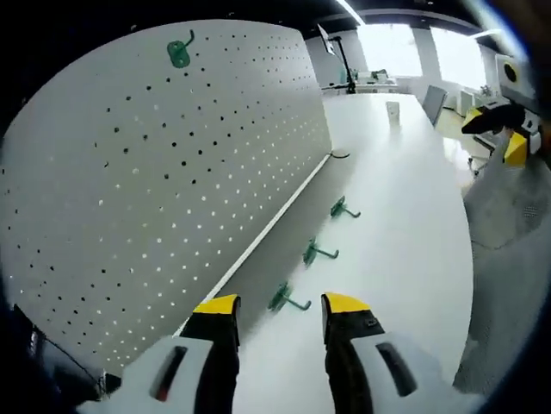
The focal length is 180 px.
Prompt: Tell me how far into the scene the spot at pixel (355, 143) sits, measured from the camera.
Response: Maybe 507 millimetres.

Prompt: What's the camera depth reading for the spot at pixel (359, 116)?
Response: Depth: 754 millimetres.

Prompt: What's the depth to the spot at pixel (337, 285)?
Response: It's roughly 207 millimetres from the lens.

